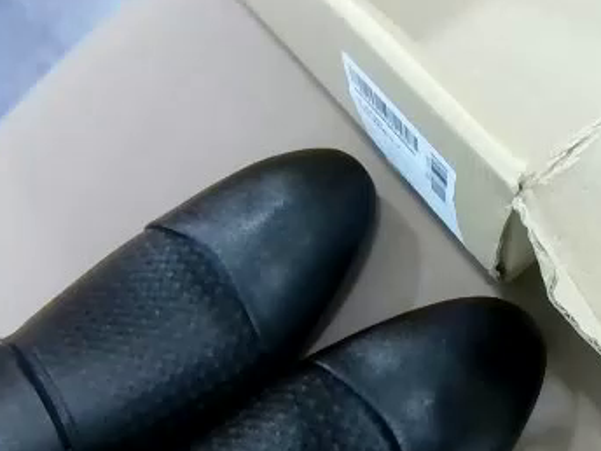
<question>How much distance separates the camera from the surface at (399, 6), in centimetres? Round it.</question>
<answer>29 cm</answer>
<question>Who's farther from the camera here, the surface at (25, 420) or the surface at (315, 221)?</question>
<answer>the surface at (315, 221)</answer>
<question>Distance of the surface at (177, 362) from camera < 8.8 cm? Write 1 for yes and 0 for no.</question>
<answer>0</answer>
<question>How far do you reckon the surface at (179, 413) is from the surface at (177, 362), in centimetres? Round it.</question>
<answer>2 cm</answer>
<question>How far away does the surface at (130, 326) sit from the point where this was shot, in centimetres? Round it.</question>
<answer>21 cm</answer>
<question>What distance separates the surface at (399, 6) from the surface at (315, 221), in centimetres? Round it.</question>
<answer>12 cm</answer>
